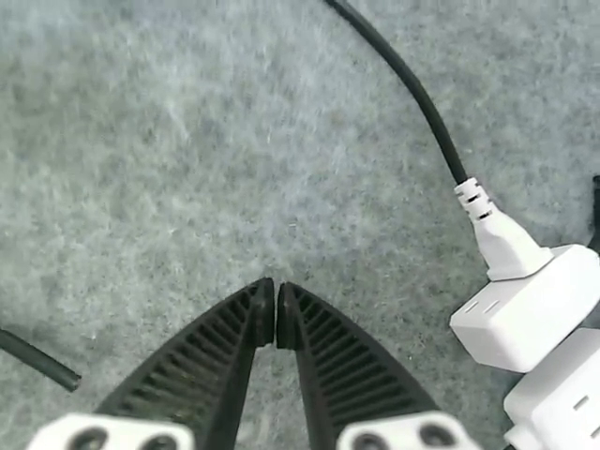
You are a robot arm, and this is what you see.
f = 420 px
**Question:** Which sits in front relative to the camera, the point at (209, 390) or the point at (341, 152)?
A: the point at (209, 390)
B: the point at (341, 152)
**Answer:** A

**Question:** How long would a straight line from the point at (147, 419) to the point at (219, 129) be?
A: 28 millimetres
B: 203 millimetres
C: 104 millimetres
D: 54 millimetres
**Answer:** C

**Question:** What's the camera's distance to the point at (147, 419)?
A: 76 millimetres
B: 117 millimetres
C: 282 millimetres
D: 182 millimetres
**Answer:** A

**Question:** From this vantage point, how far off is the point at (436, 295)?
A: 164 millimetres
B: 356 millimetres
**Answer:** A

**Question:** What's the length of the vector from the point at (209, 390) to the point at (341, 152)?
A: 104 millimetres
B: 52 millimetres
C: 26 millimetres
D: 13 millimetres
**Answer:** A

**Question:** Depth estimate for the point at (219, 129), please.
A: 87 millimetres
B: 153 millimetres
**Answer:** B

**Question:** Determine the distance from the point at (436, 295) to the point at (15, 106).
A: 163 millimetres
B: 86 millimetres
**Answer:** A

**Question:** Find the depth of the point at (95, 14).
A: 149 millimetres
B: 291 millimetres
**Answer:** A

